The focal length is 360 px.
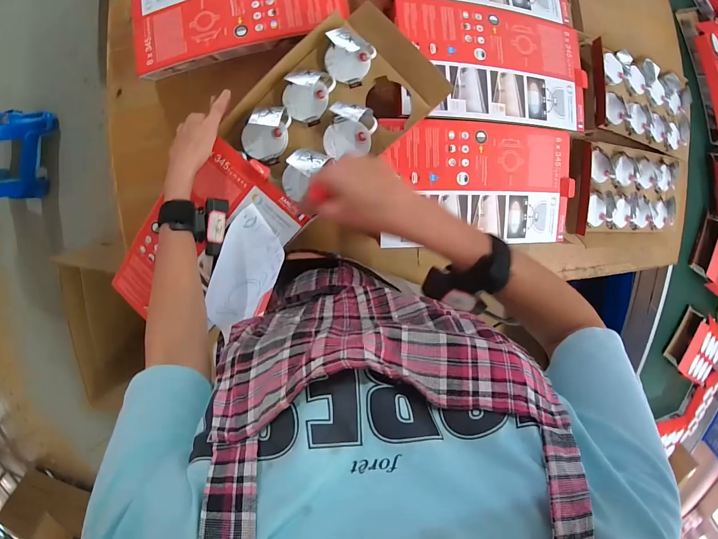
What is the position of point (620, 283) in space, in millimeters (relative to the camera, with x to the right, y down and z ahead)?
(1045, 71, 1132)

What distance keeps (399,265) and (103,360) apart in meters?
1.136

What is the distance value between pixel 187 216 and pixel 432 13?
0.420 m

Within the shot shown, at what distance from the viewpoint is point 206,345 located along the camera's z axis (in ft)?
1.153

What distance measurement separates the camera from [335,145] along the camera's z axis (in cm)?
43.3

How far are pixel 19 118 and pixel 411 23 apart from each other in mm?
1372

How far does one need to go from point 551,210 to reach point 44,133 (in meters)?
1.636

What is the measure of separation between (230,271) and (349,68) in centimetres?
31.0

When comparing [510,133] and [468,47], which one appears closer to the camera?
[468,47]

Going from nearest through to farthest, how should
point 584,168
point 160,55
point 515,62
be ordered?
point 160,55, point 515,62, point 584,168

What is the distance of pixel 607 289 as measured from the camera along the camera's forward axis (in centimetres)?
119.9

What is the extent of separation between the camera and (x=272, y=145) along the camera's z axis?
434mm

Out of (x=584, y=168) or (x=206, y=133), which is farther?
(x=584, y=168)

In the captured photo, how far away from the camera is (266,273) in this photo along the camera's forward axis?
0.450m

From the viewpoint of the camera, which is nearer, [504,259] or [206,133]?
[504,259]

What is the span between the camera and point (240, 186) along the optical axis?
42.5 cm

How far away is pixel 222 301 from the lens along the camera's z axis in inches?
17.85

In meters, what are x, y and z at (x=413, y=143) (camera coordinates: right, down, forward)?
(0.076, -0.169, 0.454)

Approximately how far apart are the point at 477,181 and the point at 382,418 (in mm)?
393

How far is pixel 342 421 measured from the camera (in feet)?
0.601

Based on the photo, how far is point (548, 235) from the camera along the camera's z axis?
1.690ft

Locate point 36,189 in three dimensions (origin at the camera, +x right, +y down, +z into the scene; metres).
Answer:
(-1.345, -0.321, 1.002)

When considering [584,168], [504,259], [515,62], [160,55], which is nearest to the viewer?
[504,259]
